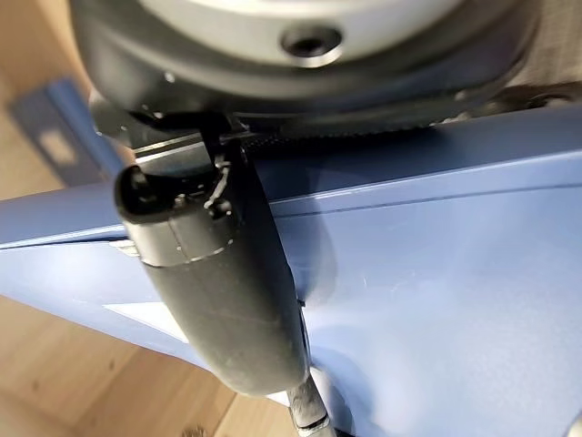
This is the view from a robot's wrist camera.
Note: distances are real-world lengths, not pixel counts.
Work out how far the point at x=511, y=49 is from the point at x=245, y=321. A rough figure will do. Tell me briefly. Looks like 8 cm.
Work out how far the point at x=428, y=255 is from the point at x=378, y=351. A rough figure will do. Tell me briefly. Looks like 6 cm.
Work out how far the point at x=352, y=357 is from the point at x=536, y=135. A rough figure will do. Tell me briefly. Looks like 11 cm.
For this photo, is the point at x=378, y=351 or the point at x=428, y=255 closer to the camera? Tell me briefly. The point at x=428, y=255, it seems.
Work out how far the point at x=245, y=321 is from the camera's viewpoint. A rough figure will do. Tell me briefly. 7 cm or so.
Estimate how far from the lens the point at x=536, y=135 is. A rough figure will do. Tell me briefly. 6 cm from the camera.
Distance of the point at x=520, y=380 from the lens? A rough figure will do. Tell me briefly. Approximately 12 cm.
what depth is the point at x=511, y=49 at
A rough figure will do. Tell me briefly. Estimated at 5 cm.
